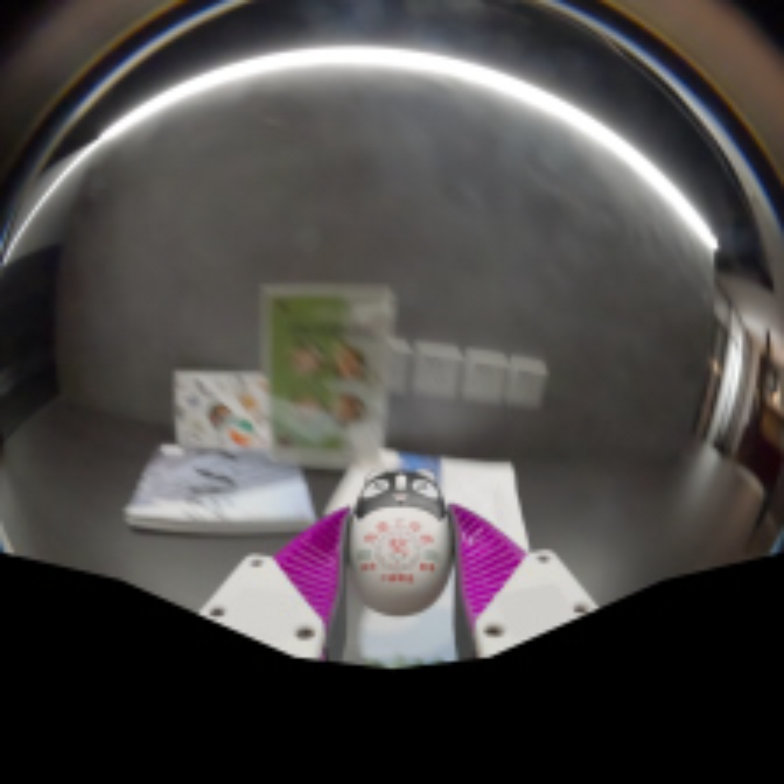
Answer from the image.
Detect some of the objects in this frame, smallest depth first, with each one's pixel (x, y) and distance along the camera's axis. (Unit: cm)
- white book: [183, 488]; 38.7 cm
- white book: [484, 488]; 50.5 cm
- white illustrated card: [229, 411]; 54.2 cm
- white wall socket: [400, 355]; 57.4 cm
- white wall socket: [439, 365]; 58.5 cm
- white wall socket: [484, 379]; 60.1 cm
- white wall socket: [526, 376]; 60.5 cm

